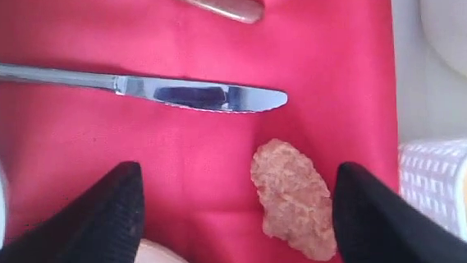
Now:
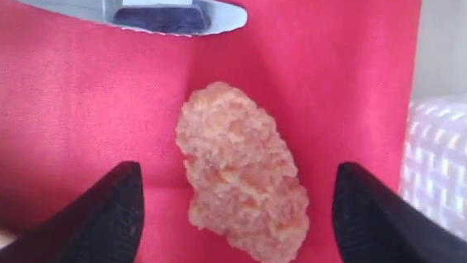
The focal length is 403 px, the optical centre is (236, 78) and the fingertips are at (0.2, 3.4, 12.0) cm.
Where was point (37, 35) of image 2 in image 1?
[163, 121]
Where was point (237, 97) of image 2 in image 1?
[287, 147]
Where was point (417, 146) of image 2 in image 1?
[405, 171]
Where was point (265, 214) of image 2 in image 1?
[312, 220]
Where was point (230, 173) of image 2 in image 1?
[287, 195]
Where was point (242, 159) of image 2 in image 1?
[294, 186]
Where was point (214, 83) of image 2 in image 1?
[272, 139]
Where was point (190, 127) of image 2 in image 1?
[259, 168]
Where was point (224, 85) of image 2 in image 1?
[278, 140]
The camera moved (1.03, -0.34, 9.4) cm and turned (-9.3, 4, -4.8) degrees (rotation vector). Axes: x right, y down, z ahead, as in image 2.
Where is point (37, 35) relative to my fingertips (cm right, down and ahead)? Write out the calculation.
Same point in image 1: (163, 121)
Lens distortion: small
Corrected for the turn = (163, 121) rotated by (9.3, -4, 4.8) degrees = (133, 48)
Parallax in x = 133 - 37 = 96 px
Pixels from centre = 133 - 236 = -103 px
Depth = (focal length · move right - pixels from centre · move ahead) / parallax = (403 · 1.03 - (-103) · 9.4) / 96 = (415.09 - (-968.2)) / 96 = 1383.29 / 96 = 14.4 cm
Right of the camera = (x - centre x) · depth / focal length = (37 - 236) · 14.4 / 403 = -7.1 cm
Down from the camera = (y - centre y) · depth / focal length = (35 - 78) · 14.4 / 403 = -1.5 cm
From the fingertips = (right, down, depth) - fingertips = (-7.1, -1.5, 14.4) - (0.2, 3.4, 12.0) = (-7.3, -4.9, 2.4) cm
Between the fingers? no
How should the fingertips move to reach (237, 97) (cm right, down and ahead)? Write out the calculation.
Same point in image 1: (287, 147)
Lens distortion: small
Corrected for the turn = (287, 147) rotated by (9.3, -4, 4.8) degrees = (255, 84)
Parallax in x = 255 - 237 = 18 px
Pixels from centre = 255 - 236 = 19 px
Depth = (focal length · move right - pixels from centre · move ahead) / parallax = (403 · 1.03 - 19 · 9.4) / 18 = (415.09 - 178.6) / 18 = 236.49 / 18 = 13.1 cm
Right of the camera = (x - centre x) · depth / focal length = (237 - 236) · 13.1 / 403 = 0.0 cm
Down from the camera = (y - centre y) · depth / focal length = (97 - 78) · 13.1 / 403 = 0.6 cm
From the fingertips = (right, down, depth) - fingertips = (0.0, 0.6, 13.1) - (0.2, 3.4, 12.0) = (-0.2, -2.8, 1.1) cm
Between the fingers? no
